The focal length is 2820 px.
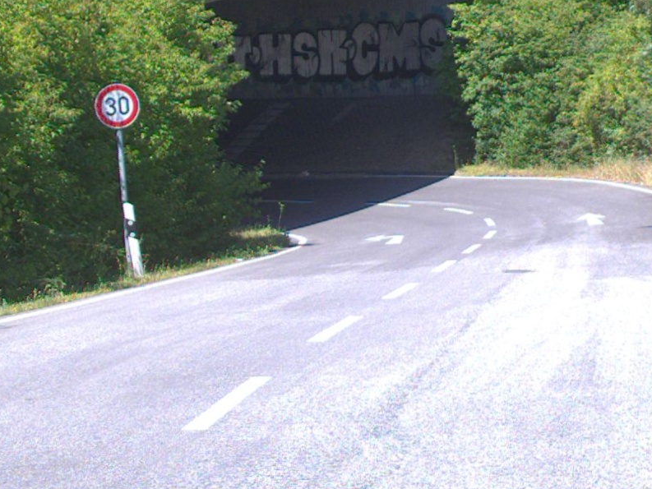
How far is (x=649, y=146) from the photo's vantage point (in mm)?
63905

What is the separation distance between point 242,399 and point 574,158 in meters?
52.2

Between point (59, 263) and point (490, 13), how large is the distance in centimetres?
3968

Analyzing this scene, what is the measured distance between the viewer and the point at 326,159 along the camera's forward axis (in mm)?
76391

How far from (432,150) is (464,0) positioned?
6.28 meters

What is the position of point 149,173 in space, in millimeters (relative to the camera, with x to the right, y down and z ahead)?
(-2580, -1032, 41379)

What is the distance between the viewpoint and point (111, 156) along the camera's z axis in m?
38.9

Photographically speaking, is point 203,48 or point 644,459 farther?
point 203,48

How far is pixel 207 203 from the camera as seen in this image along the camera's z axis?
4385cm

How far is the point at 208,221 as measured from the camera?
1854 inches

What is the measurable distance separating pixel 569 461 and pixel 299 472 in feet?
3.97

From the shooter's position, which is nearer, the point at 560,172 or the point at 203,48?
the point at 203,48

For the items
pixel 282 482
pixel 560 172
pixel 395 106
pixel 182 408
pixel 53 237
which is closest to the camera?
pixel 282 482

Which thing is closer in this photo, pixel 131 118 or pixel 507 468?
pixel 507 468

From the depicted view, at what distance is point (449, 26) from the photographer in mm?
78452

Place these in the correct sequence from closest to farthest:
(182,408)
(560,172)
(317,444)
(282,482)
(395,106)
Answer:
(282,482), (317,444), (182,408), (560,172), (395,106)

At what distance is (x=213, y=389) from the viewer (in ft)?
53.9

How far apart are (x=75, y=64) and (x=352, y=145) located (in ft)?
126

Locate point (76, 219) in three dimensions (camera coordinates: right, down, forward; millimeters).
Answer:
(-3294, -327, 37576)

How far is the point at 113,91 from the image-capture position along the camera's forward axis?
3982cm

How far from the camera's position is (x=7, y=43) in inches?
1245

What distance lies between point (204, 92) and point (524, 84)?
1045 inches

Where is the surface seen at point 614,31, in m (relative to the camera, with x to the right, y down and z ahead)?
(6.95, -5.10, 67.65)
